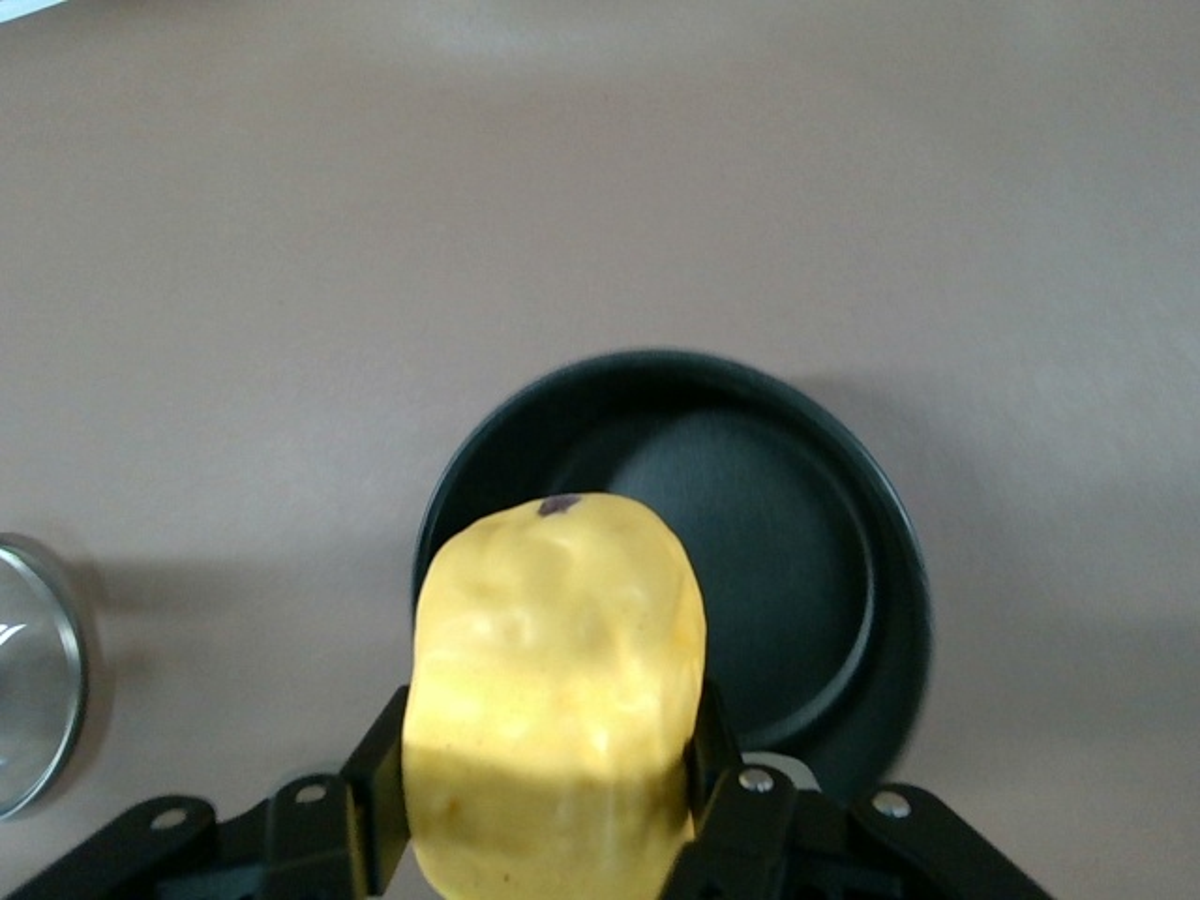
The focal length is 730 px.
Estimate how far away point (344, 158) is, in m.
0.369
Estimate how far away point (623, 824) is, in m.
0.119
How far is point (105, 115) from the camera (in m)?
0.418
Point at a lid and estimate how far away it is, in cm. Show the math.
Pixel: (44, 674)
Opposite edges: (43, 552), (43, 792)
Size in pixels = 792 - 552 = 240 px
Actual size ≈ 13.4 cm
Depth = focal length * actual size / size in pixels = 730 * 13.4 / 240 = 40.8 cm
